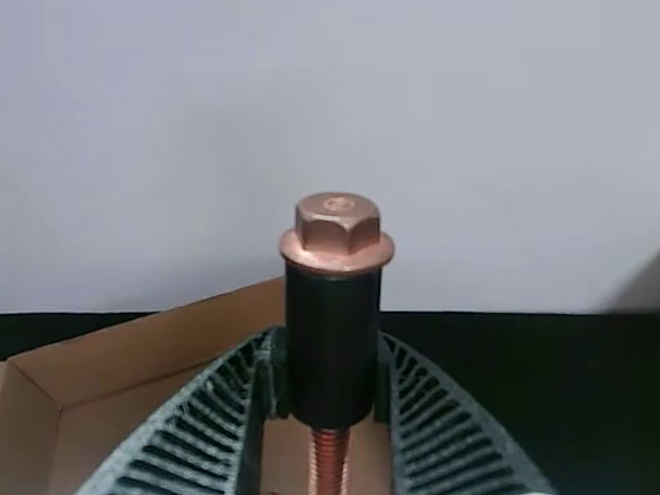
Determine whether the box @ x=78, y=376 is positioned at a distance of less than 14 centimeters from the camera. Return JSON.
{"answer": false}
What distance separates the point at x=439, y=380 from the camera (cm)? Return JSON.
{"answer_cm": 11.2}
Which is nearer to the camera, would you say: the point at x=475, y=269 or the point at x=306, y=272? Return JSON.
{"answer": "point at x=306, y=272"}
Given the point at x=605, y=400 and the point at x=514, y=79, return the one closer to the camera. Return JSON.
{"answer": "point at x=514, y=79"}
